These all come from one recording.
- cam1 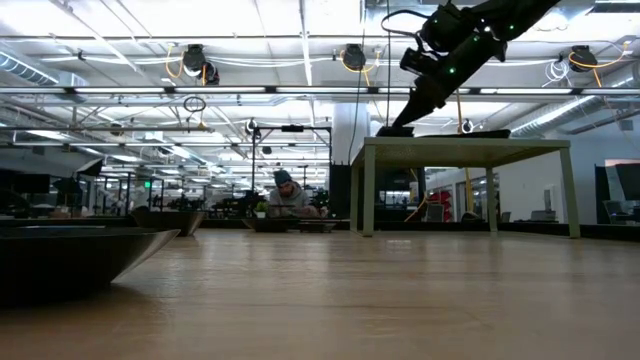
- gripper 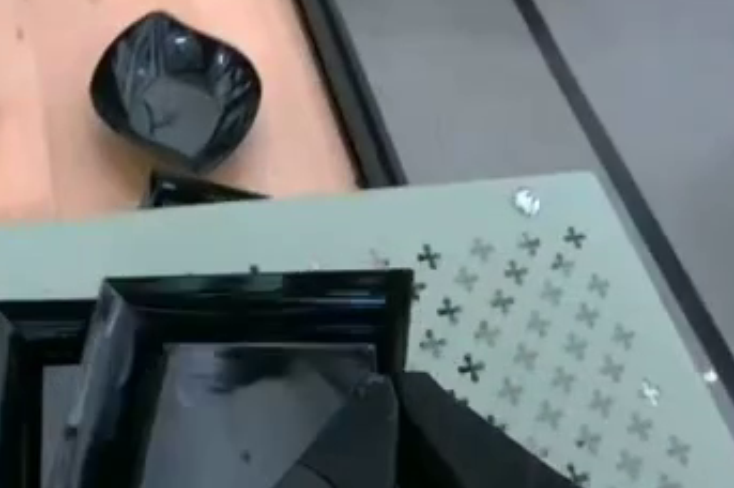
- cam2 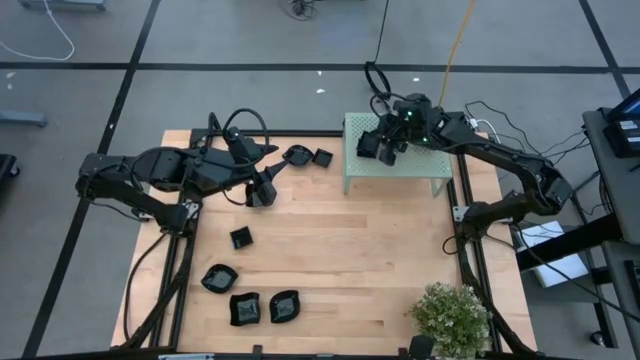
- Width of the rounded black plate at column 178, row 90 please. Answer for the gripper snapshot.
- Looks like 8.3 cm.
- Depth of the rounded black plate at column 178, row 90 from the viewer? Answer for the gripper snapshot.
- It's 36.2 cm away.
